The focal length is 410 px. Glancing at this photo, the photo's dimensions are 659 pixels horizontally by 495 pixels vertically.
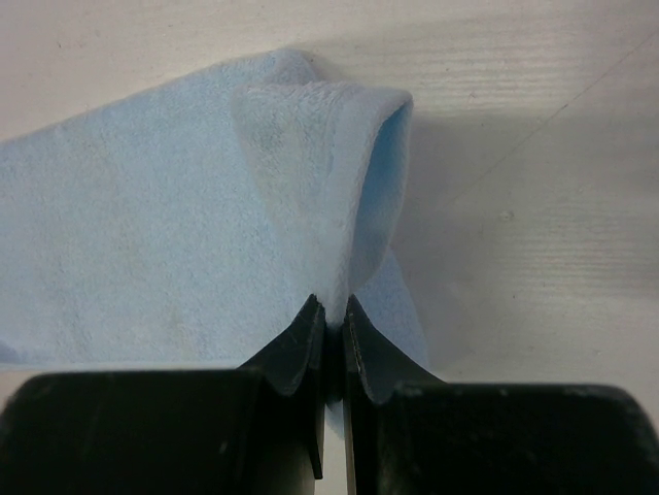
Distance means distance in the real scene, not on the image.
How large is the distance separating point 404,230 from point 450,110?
58 millimetres

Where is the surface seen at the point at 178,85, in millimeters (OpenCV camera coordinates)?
(-85, -90, 215)

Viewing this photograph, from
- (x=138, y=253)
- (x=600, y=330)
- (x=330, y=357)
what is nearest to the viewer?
(x=330, y=357)

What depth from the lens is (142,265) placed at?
0.261 m

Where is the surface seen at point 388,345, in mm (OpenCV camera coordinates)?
(12, 22, 97)

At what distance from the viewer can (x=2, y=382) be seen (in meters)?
0.353

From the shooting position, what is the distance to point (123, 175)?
24.5 cm

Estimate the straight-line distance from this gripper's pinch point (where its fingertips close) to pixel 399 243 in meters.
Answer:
0.066

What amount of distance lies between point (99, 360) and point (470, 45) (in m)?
0.317

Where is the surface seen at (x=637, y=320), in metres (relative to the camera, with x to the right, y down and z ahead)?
(0.133, 0.029, 0.177)

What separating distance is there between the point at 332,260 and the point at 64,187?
8.61 inches

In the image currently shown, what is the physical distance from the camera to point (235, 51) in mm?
200

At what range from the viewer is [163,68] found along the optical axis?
0.216 metres

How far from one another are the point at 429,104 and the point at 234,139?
0.102 meters

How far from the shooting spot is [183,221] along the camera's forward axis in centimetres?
24.0

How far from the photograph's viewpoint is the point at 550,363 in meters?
0.195

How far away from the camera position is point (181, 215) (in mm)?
239

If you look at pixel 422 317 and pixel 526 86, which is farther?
pixel 422 317

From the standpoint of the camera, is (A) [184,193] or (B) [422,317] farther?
(A) [184,193]

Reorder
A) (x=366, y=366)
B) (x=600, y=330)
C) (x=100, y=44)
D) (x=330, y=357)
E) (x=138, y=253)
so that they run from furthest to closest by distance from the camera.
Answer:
(x=138, y=253), (x=100, y=44), (x=600, y=330), (x=330, y=357), (x=366, y=366)

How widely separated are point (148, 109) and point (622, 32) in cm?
22.6

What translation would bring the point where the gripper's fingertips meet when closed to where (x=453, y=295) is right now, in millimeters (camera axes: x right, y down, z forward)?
(59, 3, 51)

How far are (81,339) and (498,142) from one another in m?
0.312

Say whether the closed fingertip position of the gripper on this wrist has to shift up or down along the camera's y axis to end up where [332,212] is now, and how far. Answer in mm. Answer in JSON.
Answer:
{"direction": "up", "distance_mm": 32}

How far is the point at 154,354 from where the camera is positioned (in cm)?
28.1

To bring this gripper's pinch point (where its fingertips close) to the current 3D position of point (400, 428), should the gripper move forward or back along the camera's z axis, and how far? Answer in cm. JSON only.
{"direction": "back", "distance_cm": 11.4}

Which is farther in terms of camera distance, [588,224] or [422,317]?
[422,317]
